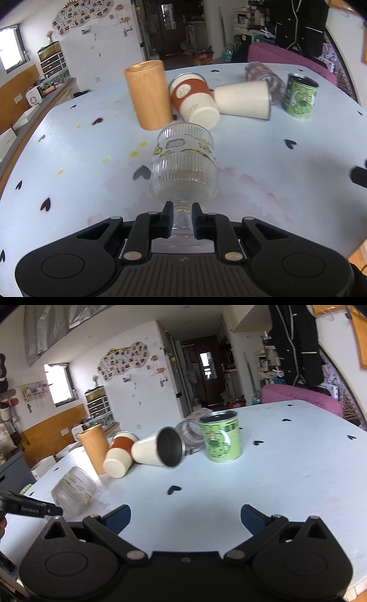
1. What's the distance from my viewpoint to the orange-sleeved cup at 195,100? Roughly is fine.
About 11 in.
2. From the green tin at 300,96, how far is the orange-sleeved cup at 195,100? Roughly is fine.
About 9 in.
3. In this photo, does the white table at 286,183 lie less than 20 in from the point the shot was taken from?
Yes.
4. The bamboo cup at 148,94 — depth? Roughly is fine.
About 10 in.
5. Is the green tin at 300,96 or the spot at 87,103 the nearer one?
The green tin at 300,96.
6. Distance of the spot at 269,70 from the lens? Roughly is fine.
About 12 in.
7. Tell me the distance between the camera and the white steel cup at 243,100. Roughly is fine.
About 11 in.
